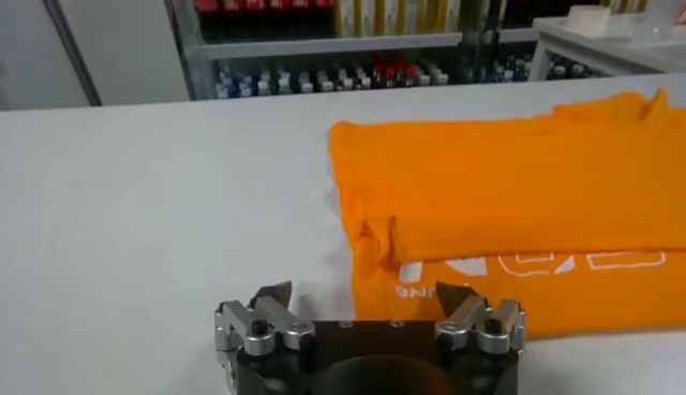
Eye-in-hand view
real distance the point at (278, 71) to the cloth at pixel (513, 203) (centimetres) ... 121.5
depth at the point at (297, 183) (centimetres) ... 35.9
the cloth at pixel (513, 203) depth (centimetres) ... 32.3
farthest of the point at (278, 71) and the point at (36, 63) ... point at (36, 63)
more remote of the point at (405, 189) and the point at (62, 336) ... point at (405, 189)
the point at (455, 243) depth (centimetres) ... 28.0
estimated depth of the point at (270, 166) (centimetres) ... 38.4
